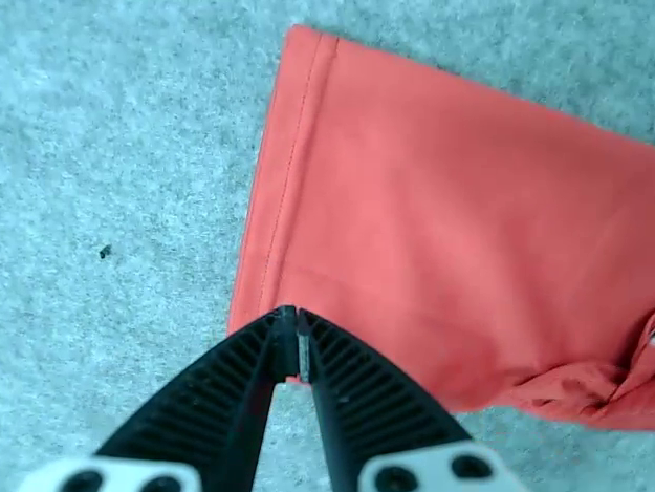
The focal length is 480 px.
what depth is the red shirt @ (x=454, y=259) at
About 21.4 centimeters.
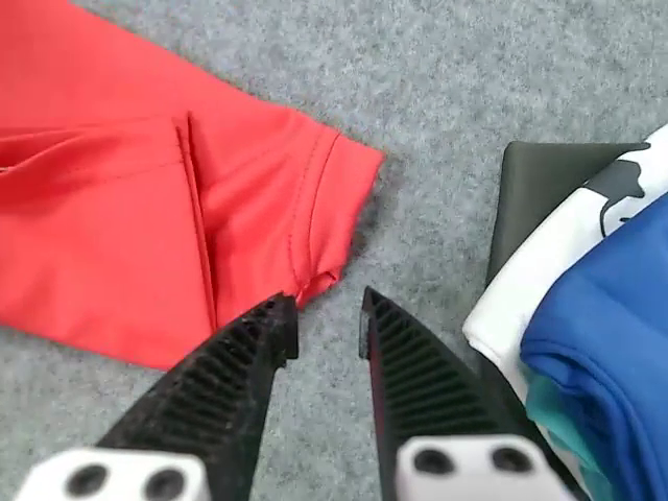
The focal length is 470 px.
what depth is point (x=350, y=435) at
About 20.9 centimeters.
